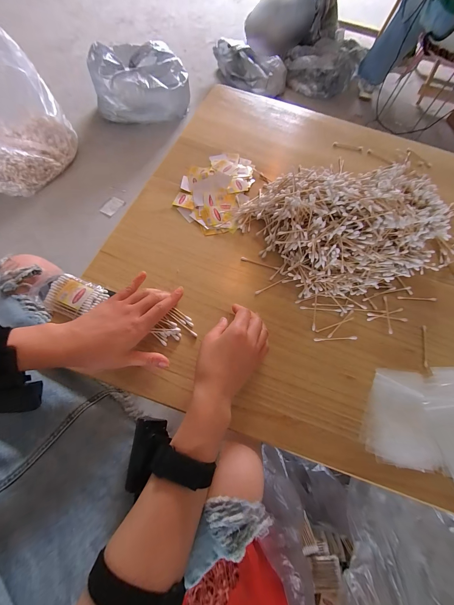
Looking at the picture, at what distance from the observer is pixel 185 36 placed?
1586 millimetres

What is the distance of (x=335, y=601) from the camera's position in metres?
0.48

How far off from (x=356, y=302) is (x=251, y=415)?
0.25 meters

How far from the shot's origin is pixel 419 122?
134.7cm

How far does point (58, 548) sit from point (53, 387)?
0.17 meters

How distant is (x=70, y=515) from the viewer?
0.27 meters

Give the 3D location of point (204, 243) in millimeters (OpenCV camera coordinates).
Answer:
(-41, -106, 434)

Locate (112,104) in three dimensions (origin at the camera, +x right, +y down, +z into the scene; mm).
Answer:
(-537, -932, 1138)

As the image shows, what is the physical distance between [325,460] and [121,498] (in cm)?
25.1

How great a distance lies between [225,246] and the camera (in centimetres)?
43.7

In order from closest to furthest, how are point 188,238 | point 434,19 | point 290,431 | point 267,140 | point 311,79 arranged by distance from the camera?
point 290,431
point 188,238
point 267,140
point 434,19
point 311,79

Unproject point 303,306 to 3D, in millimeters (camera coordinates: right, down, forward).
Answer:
(127, 7, 400)

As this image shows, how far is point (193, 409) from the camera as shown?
10.25 inches

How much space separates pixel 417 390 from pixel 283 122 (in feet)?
2.01

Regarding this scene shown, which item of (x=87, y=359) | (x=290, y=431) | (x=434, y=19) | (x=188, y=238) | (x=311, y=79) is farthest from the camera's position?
(x=311, y=79)

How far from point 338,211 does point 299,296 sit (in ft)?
0.48

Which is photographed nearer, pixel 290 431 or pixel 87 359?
pixel 87 359

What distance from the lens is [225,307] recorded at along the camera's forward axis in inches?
15.31

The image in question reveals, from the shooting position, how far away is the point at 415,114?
142.6cm

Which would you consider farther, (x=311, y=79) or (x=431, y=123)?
(x=311, y=79)

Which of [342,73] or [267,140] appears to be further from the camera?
[342,73]

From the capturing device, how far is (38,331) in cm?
27.0

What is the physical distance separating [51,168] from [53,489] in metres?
1.24
